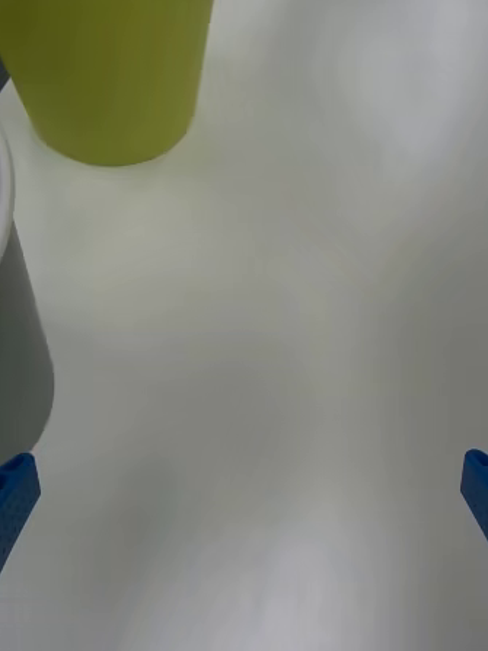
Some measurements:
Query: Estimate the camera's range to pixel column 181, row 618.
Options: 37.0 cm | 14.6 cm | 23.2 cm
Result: 37.0 cm
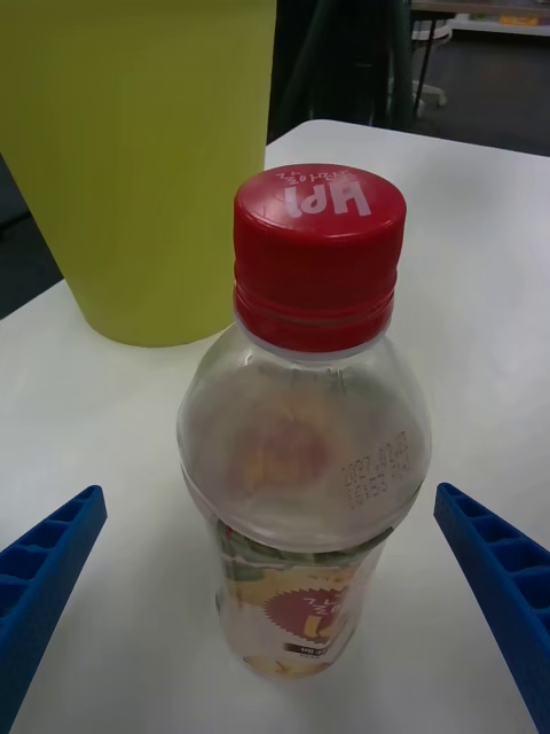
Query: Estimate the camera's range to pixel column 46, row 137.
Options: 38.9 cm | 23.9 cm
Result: 23.9 cm
